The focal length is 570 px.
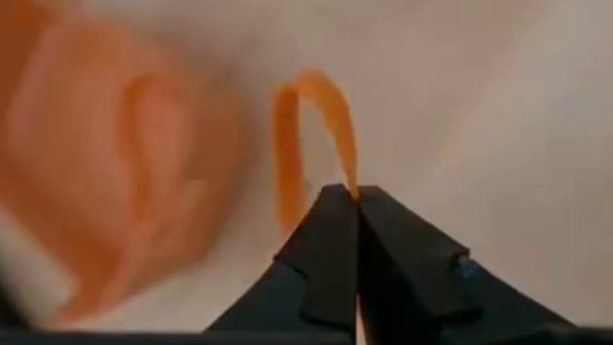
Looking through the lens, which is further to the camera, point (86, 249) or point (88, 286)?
point (86, 249)

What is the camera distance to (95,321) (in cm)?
27.0

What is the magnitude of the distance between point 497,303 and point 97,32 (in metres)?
0.25

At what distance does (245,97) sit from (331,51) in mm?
42

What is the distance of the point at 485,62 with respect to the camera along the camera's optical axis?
7.75 inches

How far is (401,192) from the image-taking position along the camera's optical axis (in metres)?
0.21

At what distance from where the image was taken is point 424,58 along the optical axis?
206mm

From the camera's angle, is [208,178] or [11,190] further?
[11,190]

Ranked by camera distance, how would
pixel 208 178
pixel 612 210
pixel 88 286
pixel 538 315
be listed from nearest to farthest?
pixel 538 315 < pixel 612 210 < pixel 208 178 < pixel 88 286

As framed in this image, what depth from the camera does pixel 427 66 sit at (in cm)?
20.5

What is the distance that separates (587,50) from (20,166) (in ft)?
0.84

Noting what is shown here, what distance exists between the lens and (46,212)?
0.858 feet

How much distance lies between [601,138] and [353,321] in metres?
0.15

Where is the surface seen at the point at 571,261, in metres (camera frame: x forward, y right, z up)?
(0.187, 0.085, -0.028)

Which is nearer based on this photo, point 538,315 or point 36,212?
point 538,315

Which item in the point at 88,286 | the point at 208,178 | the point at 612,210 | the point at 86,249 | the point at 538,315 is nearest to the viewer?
the point at 538,315

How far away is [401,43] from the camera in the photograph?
0.21m

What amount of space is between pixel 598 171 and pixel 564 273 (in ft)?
0.11

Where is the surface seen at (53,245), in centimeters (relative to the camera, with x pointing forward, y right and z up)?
(24.2, -10.8, -3.1)

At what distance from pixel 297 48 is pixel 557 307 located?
0.432 ft

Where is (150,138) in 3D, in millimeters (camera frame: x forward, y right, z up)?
(256, -71, 16)

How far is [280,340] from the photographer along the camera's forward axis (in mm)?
36

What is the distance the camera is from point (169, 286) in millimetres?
253
